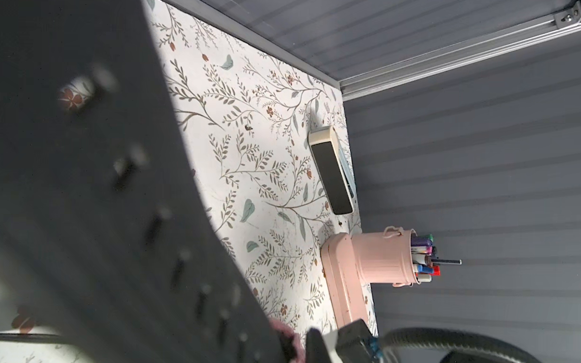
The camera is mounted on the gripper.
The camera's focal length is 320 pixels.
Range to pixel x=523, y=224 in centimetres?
61.7 cm
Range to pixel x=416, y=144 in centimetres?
70.9 cm
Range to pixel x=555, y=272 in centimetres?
59.5 cm
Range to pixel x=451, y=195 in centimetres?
67.7 cm
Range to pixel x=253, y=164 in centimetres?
40.0 cm
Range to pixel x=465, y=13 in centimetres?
50.8 cm
